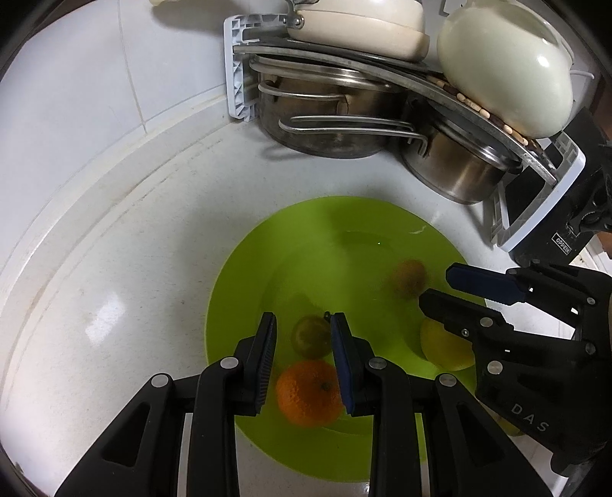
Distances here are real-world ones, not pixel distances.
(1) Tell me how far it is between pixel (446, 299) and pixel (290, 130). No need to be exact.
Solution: 164 millimetres
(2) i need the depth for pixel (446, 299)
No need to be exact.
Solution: 110 millimetres
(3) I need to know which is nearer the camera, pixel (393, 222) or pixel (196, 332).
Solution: Pixel (196, 332)
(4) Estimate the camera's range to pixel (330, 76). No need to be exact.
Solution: 163 millimetres
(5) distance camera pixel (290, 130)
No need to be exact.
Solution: 169 millimetres
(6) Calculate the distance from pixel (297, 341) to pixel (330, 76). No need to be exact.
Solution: 216 millimetres
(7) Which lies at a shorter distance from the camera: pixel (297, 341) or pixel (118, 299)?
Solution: Pixel (297, 341)
